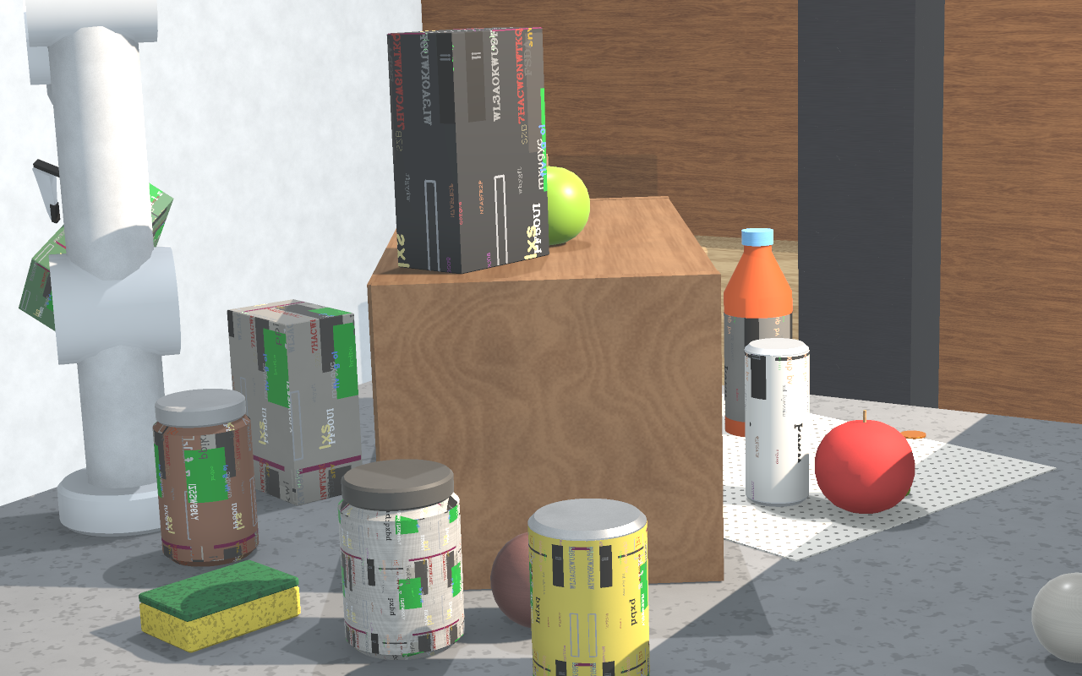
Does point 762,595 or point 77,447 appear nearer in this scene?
point 762,595

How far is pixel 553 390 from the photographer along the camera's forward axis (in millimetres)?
1219

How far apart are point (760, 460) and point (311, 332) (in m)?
0.39

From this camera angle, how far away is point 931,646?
3.677 feet

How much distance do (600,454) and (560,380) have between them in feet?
0.20

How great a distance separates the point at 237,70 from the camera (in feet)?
14.35

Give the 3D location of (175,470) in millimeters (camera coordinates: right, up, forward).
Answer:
(-279, -101, 1303)

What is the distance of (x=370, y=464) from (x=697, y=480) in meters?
0.24

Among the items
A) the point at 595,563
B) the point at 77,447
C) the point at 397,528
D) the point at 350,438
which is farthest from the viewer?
the point at 77,447

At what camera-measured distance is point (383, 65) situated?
15.708 feet

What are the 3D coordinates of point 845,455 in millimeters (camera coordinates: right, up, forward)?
(243, -93, 1363)

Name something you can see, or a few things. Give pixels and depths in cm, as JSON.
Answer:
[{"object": "sponge", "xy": [219, 605], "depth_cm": 115.9}]

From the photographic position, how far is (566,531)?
1031 mm

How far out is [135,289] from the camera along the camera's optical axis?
1.38 m

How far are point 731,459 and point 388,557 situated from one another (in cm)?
53.5

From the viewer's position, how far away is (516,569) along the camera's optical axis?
1.14 meters

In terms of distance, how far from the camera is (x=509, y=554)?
45.40 inches

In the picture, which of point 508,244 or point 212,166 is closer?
point 508,244
